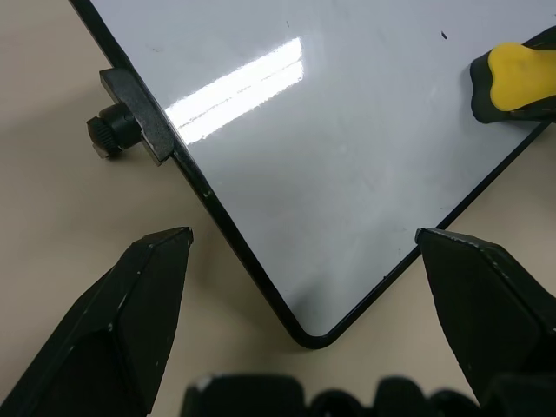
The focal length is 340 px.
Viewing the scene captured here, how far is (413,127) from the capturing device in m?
0.151

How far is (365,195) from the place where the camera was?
0.138m

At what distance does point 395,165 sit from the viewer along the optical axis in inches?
5.72

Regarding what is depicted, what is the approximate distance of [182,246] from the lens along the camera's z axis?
9.5 cm

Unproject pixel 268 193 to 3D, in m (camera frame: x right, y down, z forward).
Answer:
(-0.003, -0.006, 0.119)

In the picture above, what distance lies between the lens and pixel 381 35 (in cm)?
14.3

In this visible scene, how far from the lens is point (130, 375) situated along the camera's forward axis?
63 mm

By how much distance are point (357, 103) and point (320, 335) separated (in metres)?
0.091

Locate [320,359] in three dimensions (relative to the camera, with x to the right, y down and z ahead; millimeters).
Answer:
(17, 59, 135)

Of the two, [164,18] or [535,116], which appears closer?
[164,18]

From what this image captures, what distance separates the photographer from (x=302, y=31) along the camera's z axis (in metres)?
0.127

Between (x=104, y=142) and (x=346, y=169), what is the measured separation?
0.278ft

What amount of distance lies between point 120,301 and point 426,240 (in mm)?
82

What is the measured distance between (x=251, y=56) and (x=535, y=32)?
6.98 inches

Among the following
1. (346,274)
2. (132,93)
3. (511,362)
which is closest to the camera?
(511,362)

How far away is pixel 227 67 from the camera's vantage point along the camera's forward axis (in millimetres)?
115

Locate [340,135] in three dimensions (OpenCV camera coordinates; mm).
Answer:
(24, -29, 133)

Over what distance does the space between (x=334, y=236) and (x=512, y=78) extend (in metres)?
0.117

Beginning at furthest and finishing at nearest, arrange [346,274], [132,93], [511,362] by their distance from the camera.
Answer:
1. [346,274]
2. [132,93]
3. [511,362]

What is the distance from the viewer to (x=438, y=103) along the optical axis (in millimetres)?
159

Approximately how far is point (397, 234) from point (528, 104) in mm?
93

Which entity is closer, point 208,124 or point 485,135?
point 208,124

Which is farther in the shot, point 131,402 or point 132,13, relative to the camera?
point 132,13
